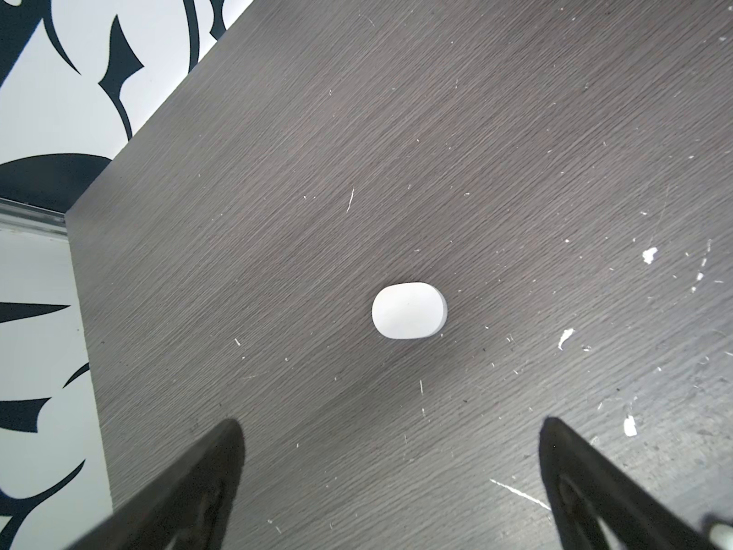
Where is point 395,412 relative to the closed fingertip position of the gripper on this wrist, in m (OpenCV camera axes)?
(0.019, 0.060, 0.164)

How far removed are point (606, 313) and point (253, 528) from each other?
0.351 m

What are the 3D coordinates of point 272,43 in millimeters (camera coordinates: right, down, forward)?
(-119, -279, 394)

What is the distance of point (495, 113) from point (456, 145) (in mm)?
40

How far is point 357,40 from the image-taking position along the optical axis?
333 millimetres

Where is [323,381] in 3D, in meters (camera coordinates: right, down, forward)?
(-0.038, 0.091, 0.293)

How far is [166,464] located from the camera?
0.368 m

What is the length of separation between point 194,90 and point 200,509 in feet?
1.710

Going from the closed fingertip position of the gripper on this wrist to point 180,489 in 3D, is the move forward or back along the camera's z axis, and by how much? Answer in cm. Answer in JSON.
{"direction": "back", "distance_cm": 2.2}

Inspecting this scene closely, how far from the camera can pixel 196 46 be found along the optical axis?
0.472 m

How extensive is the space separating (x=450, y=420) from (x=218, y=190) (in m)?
0.361

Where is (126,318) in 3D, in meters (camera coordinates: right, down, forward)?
(-0.321, 0.053, 0.441)

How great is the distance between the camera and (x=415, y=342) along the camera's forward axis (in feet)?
0.851

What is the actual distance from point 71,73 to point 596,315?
2.205 feet

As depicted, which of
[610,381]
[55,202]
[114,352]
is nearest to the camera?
[610,381]

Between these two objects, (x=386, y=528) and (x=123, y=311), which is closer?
(x=386, y=528)

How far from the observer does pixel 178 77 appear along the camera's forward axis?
494 mm

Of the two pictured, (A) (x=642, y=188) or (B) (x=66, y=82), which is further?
(B) (x=66, y=82)

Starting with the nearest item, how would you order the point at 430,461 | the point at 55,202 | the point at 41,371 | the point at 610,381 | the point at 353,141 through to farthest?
the point at 610,381, the point at 430,461, the point at 353,141, the point at 41,371, the point at 55,202

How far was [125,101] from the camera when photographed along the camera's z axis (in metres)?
0.490

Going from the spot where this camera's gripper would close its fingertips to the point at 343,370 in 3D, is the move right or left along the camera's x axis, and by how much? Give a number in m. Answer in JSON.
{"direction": "left", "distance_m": 0.026}

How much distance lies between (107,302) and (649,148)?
0.636 meters

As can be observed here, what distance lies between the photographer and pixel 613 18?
0.727 feet

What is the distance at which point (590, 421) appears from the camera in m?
0.200

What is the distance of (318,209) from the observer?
1.063ft

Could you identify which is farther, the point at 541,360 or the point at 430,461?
the point at 430,461

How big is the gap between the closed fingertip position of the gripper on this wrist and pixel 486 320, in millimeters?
167
